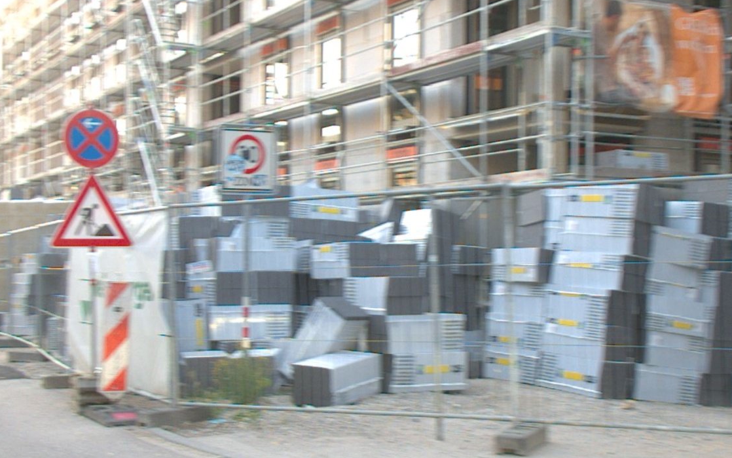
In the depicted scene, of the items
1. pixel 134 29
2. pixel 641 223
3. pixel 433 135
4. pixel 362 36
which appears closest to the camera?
pixel 641 223

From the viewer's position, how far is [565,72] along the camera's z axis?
16718mm

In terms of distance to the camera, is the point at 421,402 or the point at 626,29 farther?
the point at 626,29

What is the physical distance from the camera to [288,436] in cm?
963

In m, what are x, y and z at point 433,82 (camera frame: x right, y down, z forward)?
(1.14, -2.35, 17.78)

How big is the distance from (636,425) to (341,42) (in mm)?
12819

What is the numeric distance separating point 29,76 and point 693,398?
3718 centimetres

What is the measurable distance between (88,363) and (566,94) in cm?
854

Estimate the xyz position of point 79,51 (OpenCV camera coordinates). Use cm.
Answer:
(-1136, -670, 4217)

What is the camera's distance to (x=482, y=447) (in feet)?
29.8

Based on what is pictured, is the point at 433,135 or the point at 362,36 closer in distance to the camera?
the point at 433,135

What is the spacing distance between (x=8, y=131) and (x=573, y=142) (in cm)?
4233

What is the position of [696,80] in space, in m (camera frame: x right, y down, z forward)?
(5.08, -2.18, 16.28)

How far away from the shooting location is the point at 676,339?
41.7ft

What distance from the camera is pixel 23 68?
51.1m

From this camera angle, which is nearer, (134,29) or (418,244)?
(418,244)

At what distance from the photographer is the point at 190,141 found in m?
26.8

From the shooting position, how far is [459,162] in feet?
63.0

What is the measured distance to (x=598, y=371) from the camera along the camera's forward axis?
1221cm

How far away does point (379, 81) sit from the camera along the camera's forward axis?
21.4 metres

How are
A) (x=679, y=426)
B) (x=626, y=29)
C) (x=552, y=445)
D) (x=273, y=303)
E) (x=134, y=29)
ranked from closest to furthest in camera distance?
1. (x=552, y=445)
2. (x=679, y=426)
3. (x=273, y=303)
4. (x=626, y=29)
5. (x=134, y=29)

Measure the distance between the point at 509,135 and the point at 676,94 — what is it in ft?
9.22

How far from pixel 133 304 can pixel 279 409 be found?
2.06 meters
